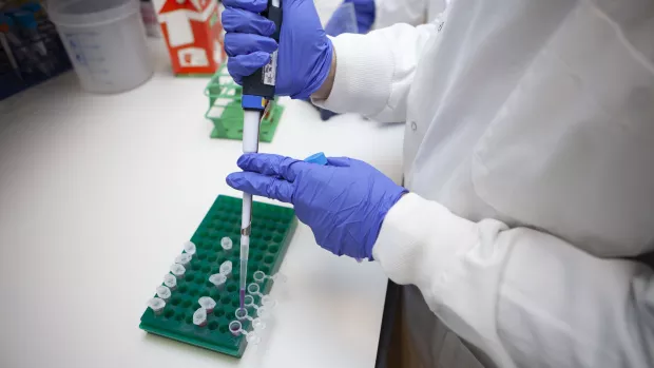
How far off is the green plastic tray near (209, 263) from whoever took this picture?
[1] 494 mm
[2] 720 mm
[1]
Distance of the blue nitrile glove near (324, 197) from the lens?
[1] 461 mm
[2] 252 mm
[1]
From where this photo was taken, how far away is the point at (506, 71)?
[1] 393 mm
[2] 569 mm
[1]
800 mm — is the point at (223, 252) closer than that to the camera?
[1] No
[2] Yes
[2]
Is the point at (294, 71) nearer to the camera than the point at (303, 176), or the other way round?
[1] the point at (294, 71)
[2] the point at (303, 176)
[2]
